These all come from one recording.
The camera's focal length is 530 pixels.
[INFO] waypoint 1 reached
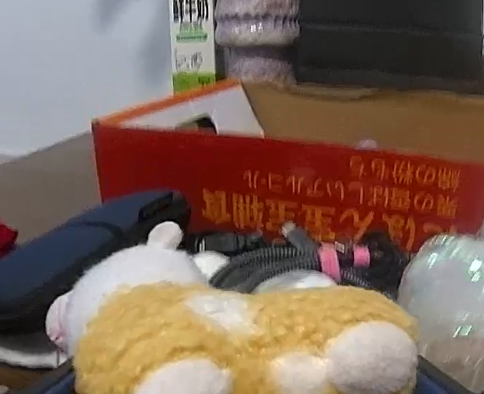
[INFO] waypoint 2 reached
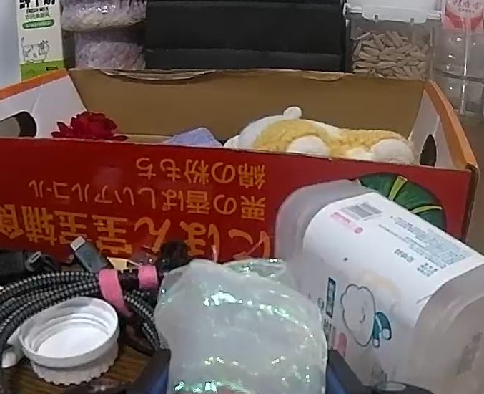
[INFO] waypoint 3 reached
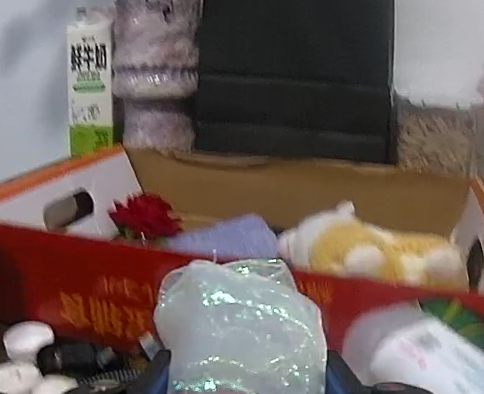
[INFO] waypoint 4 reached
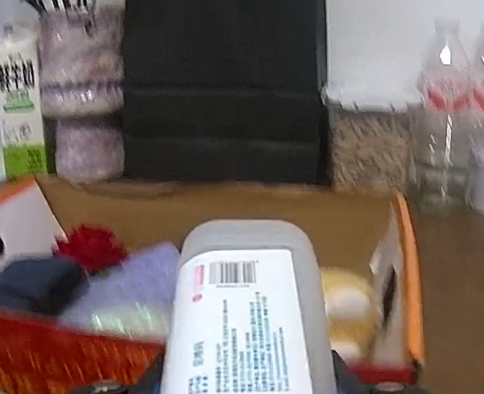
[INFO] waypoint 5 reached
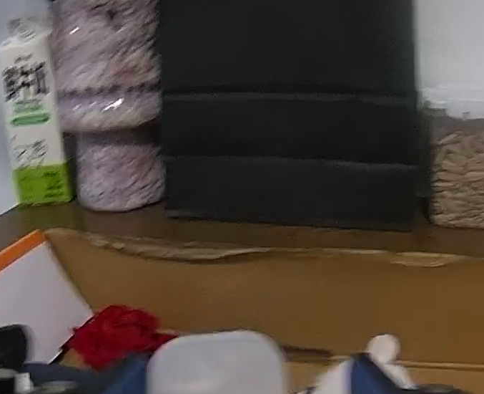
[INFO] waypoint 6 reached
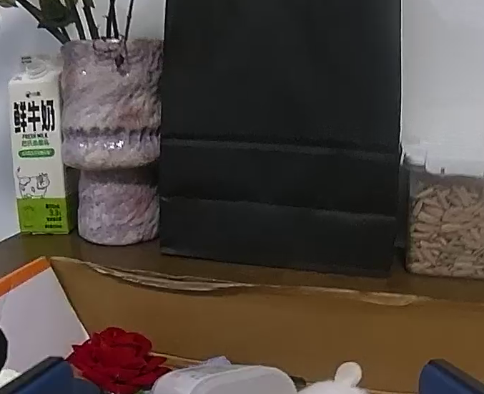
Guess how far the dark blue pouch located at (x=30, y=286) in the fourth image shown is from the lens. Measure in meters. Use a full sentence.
The camera is separated from the dark blue pouch located at (x=30, y=286) in the fourth image shown by 0.349 meters.
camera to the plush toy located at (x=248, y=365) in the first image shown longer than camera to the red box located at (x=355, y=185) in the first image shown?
no
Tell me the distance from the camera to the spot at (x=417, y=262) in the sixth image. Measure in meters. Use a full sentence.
The camera's distance to the spot at (x=417, y=262) in the sixth image comes out to 0.532 meters.
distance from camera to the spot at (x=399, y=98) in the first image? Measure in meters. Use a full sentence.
The range from the camera to the spot at (x=399, y=98) in the first image is 0.484 meters.
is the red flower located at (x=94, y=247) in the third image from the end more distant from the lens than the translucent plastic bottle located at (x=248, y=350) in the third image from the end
yes
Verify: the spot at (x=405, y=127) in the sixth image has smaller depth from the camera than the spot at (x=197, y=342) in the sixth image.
no
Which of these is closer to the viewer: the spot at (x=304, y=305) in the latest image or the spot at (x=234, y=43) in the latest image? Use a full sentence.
Of the spot at (x=304, y=305) in the latest image and the spot at (x=234, y=43) in the latest image, nearest the camera position is the spot at (x=304, y=305) in the latest image.
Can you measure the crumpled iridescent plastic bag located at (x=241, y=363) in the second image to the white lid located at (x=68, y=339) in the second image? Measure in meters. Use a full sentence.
As the crow flies, the crumpled iridescent plastic bag located at (x=241, y=363) in the second image to the white lid located at (x=68, y=339) in the second image is 0.102 meters.
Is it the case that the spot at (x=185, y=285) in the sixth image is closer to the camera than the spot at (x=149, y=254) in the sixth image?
yes
